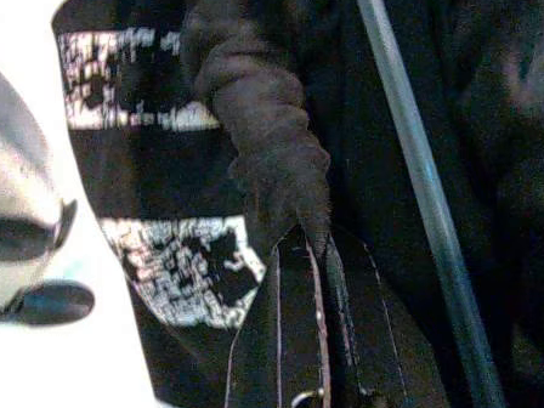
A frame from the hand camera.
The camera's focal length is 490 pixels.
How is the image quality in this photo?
The photo is grainy and a bit blurry, with dark areas lacking detail and an overexposed white area on the left.

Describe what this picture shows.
It shows dark, bunched-up fabric and black material with worn, cracked pale bands, with a grey pole running diagonally on the right and a bright white area on the left.

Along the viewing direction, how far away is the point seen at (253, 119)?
114 millimetres

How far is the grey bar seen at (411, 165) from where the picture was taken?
115 millimetres

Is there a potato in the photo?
No, there is no potato in view.

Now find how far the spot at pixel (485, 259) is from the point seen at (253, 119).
59 millimetres

